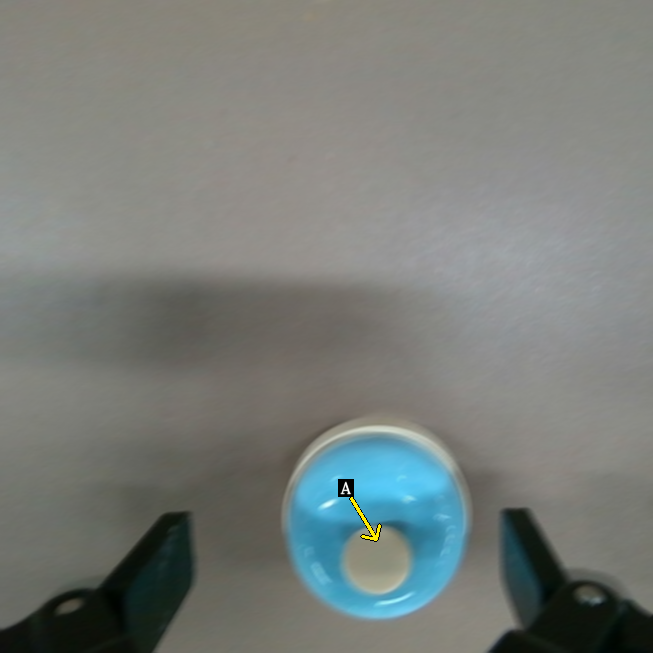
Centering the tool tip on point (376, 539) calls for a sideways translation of 0.4 inches to the right.
